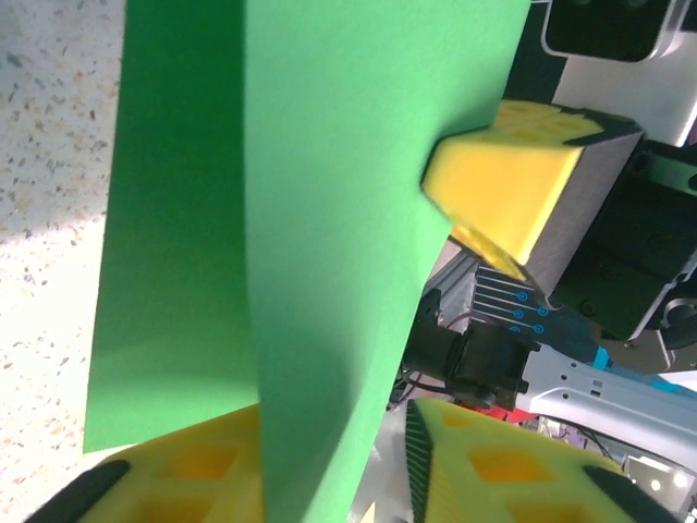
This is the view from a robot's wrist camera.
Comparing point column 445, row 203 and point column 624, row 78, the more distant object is point column 624, row 78.
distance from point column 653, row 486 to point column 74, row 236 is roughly 736 mm
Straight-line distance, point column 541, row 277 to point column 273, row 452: 104 mm.
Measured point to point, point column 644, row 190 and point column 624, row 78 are 44 mm apart.
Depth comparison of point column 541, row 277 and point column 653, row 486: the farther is point column 653, row 486.
